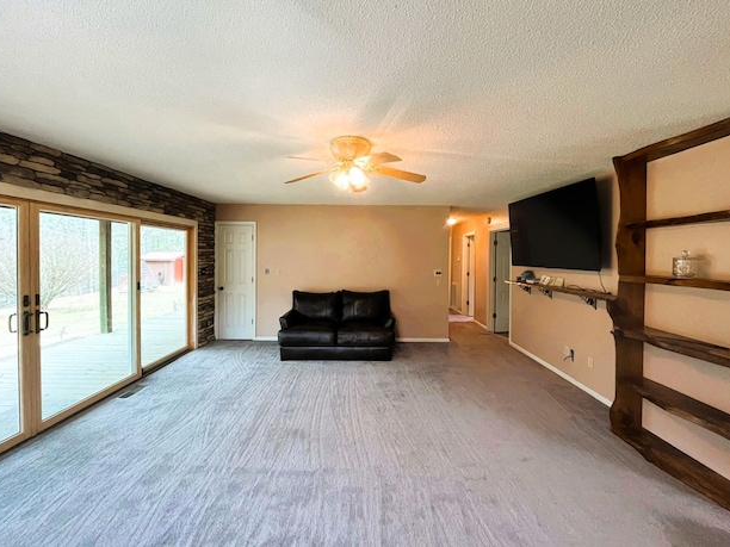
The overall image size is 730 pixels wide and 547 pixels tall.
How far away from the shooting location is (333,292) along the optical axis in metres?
5.43

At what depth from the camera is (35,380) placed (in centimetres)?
257

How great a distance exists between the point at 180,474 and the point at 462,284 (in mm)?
7168

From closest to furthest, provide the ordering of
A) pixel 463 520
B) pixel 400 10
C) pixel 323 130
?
pixel 400 10 → pixel 463 520 → pixel 323 130

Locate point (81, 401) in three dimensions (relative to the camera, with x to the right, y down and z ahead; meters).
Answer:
(-2.61, 1.18, 3.01)

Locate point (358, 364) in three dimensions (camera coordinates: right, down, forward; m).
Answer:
(-0.09, 1.22, 4.36)

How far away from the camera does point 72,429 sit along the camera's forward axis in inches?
105

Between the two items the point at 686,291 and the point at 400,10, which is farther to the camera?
the point at 686,291

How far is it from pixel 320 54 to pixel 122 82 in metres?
1.05

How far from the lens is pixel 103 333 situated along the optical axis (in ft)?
11.3

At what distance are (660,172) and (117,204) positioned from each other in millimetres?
4924

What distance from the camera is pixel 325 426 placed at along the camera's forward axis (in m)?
2.76

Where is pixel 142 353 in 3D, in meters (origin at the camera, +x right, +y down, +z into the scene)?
(-2.72, 0.98, 3.99)

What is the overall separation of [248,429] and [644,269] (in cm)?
348

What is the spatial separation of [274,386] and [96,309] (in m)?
1.99

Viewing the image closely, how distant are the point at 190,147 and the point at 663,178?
368cm

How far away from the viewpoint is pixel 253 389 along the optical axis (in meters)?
3.51

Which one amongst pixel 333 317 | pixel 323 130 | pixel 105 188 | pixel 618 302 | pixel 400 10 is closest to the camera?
pixel 400 10

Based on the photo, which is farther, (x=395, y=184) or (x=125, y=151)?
(x=395, y=184)

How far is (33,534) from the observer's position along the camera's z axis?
1.67 metres

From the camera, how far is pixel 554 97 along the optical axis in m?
1.73

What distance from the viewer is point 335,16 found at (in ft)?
3.85

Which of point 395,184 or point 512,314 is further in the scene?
point 512,314
